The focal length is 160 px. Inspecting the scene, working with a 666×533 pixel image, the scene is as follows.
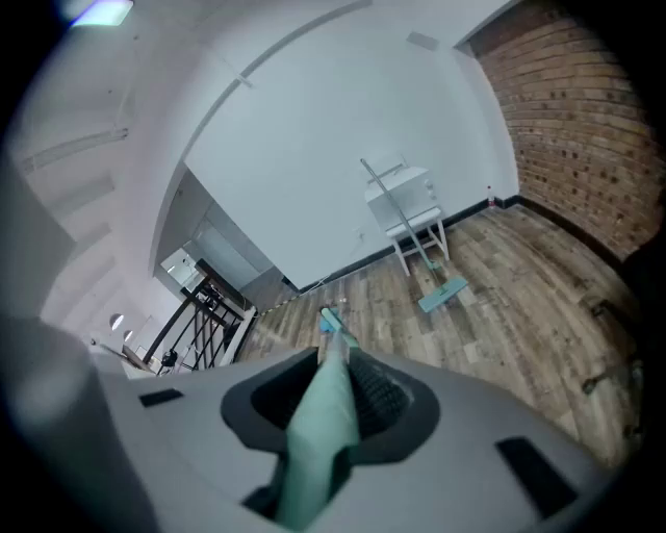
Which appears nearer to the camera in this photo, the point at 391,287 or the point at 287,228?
the point at 391,287

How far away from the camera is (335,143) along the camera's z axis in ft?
3.37

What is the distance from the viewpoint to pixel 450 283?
36.52 inches

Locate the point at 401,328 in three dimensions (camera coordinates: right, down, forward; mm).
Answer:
(424, 384, 937)

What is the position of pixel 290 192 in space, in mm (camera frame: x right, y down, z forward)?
(-396, -684, 1284)

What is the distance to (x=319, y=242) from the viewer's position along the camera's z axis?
5.140ft

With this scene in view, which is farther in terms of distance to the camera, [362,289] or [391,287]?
[362,289]

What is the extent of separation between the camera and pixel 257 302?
285.9 centimetres

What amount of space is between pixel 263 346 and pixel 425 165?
245.0 cm

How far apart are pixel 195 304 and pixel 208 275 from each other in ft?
4.39

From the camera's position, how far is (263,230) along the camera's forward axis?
1.53 metres

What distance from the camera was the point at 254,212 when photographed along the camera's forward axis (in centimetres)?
142.2

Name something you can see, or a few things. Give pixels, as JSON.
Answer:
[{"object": "green handle", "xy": [324, 428]}]

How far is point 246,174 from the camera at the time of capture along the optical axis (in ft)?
3.92

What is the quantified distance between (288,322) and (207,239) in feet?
13.62

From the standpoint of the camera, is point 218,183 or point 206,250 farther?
point 206,250

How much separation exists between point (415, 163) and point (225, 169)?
169.9 cm

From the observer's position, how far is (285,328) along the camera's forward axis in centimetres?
168.4
